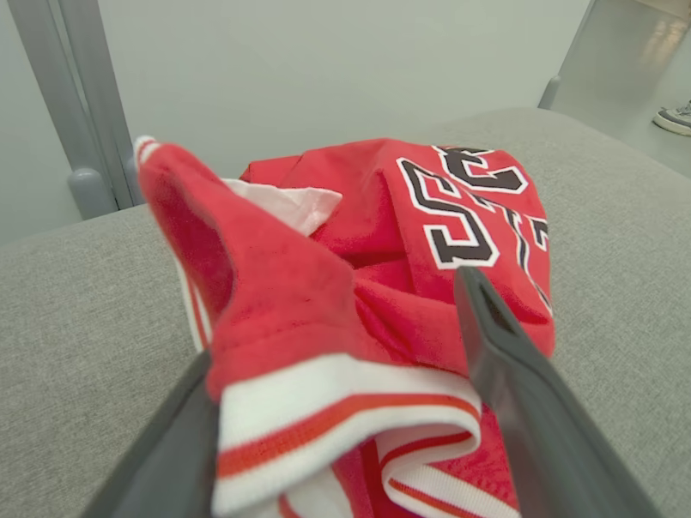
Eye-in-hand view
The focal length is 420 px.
How far is the spot at pixel (126, 39) located from the spot at pixel (45, 350)?
(A) 0.395 m
(B) 0.584 m
A
How far is the spot at pixel (128, 23) located from the spot at pixel (690, 500)?
(A) 0.619 m
(B) 6.423 m
(C) 2.945 m
(D) 1.351 m
A
How far is the spot at pixel (198, 103) located from the spot at pixel (148, 385)?
(A) 0.641 m
(B) 0.315 m
(C) 0.221 m
(D) 0.450 m
D
Let me know the depth of the spot at pixel (148, 385).
(A) 0.205 m
(B) 0.124 m
A
What distance separates the spot at pixel (198, 103) from the camera?
(A) 0.553 m
(B) 0.895 m
A
